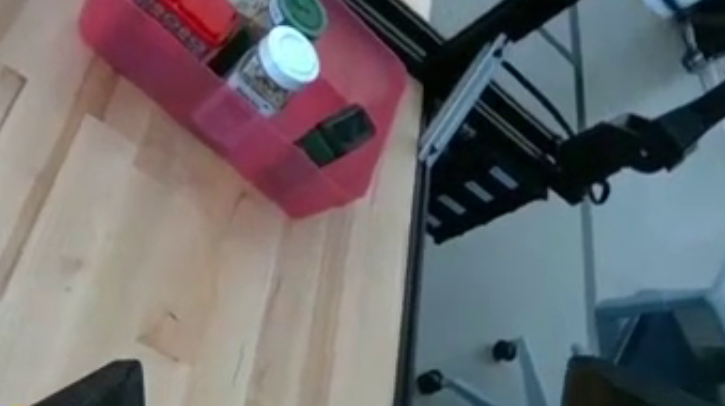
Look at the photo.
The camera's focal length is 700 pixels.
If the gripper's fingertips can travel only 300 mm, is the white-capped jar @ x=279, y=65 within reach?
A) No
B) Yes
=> A)
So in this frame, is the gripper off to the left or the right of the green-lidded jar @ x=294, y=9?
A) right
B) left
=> A)
